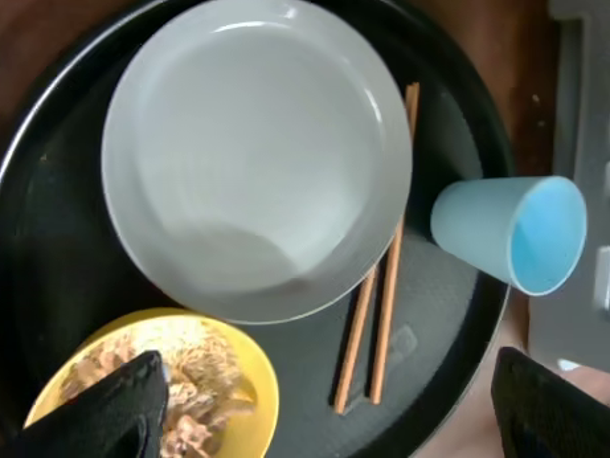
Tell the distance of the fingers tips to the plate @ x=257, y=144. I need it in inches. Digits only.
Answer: 7.4
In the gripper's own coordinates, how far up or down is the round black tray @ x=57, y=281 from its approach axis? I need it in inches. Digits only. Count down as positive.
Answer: 2.1
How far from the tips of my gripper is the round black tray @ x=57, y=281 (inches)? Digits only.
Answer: 7.5
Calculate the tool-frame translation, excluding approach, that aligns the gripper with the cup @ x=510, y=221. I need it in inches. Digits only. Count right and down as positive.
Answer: [4.2, 1.6]
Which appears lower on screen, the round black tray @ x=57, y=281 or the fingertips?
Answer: the fingertips
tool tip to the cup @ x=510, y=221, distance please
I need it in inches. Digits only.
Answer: 7.7
